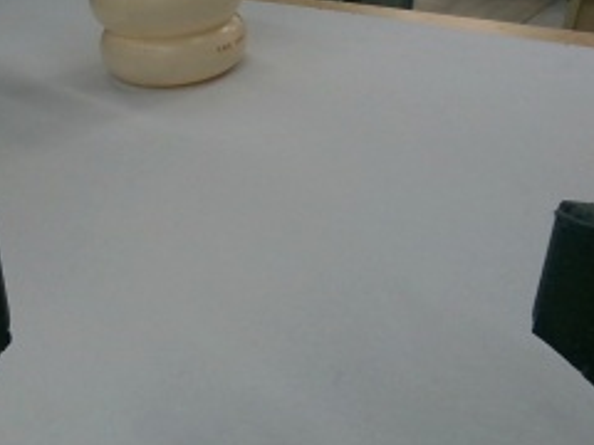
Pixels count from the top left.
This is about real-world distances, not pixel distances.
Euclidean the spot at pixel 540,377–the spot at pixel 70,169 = 22.7 cm
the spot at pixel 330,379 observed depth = 16.4 cm
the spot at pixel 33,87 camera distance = 36.0 cm
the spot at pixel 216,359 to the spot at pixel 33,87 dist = 28.5 cm
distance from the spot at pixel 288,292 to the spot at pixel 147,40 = 21.8 cm
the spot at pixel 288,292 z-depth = 19.5 cm
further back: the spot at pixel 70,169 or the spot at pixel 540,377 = the spot at pixel 70,169
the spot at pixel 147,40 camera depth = 33.3 cm
